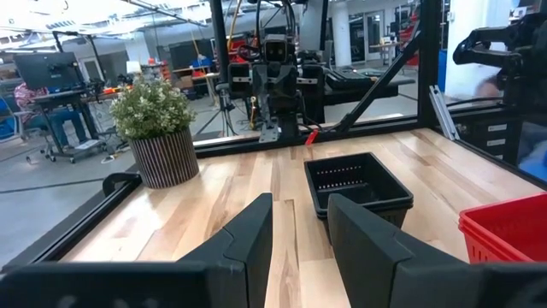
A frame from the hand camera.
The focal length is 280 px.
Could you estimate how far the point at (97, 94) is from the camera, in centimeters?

374.6 centimeters.

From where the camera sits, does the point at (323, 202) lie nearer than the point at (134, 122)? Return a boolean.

True

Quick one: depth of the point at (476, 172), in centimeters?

40.7 centimeters.

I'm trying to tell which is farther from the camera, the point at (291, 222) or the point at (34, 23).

The point at (34, 23).

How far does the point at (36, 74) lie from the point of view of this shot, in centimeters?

325.9 centimeters.

